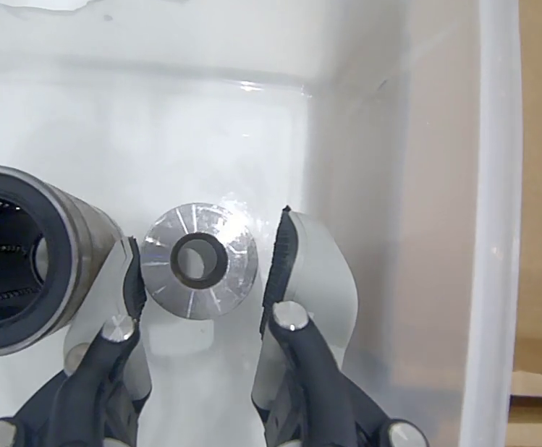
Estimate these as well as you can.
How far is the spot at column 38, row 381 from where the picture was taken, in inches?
5.5 in
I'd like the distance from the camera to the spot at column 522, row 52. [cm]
19.9 cm
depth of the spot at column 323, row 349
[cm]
8.3 cm
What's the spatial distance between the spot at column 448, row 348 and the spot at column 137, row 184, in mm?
136 mm
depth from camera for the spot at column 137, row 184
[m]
0.157 m
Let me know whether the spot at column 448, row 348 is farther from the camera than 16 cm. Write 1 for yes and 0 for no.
0
